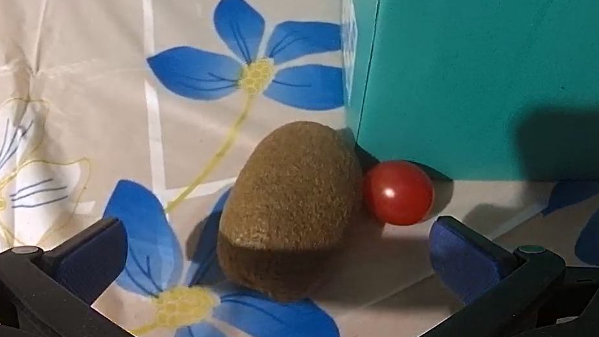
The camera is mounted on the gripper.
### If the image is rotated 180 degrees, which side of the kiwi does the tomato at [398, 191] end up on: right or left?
left

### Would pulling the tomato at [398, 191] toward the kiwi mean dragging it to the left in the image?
yes

